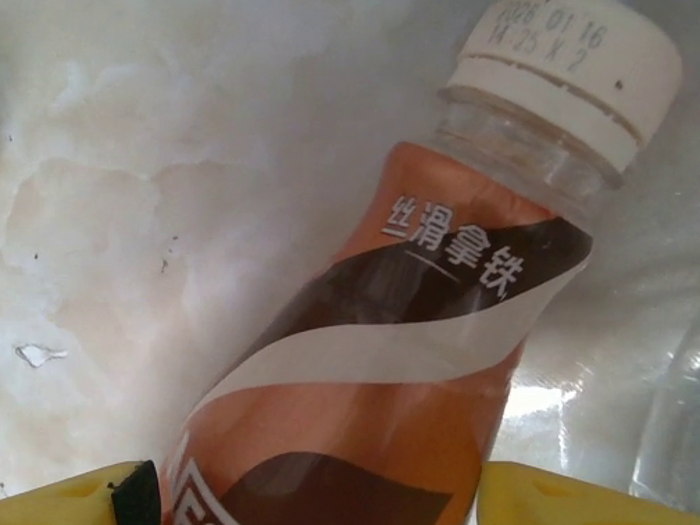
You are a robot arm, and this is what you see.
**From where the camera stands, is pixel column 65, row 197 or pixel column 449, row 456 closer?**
pixel column 449, row 456

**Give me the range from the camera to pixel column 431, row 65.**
110 mm

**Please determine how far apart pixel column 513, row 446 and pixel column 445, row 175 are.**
74 mm

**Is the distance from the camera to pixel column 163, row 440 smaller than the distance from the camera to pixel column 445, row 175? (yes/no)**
no

